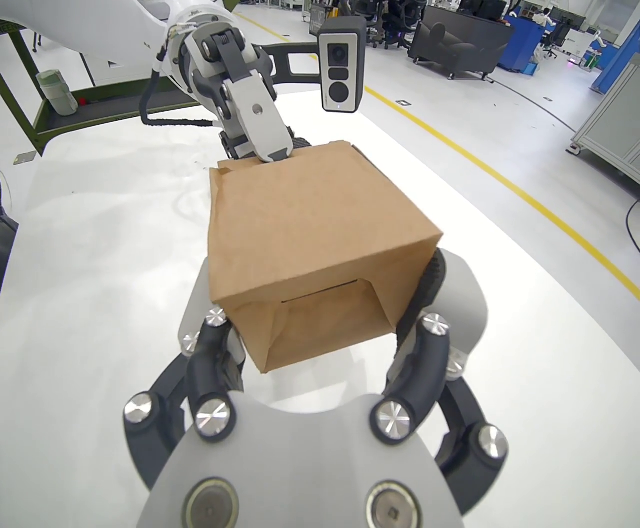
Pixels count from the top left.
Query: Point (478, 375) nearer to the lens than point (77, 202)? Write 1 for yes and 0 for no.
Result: 1
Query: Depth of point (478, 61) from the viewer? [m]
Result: 2.89 m
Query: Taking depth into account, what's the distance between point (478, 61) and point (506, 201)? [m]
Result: 2.87 m
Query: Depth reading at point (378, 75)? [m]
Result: 2.79 m
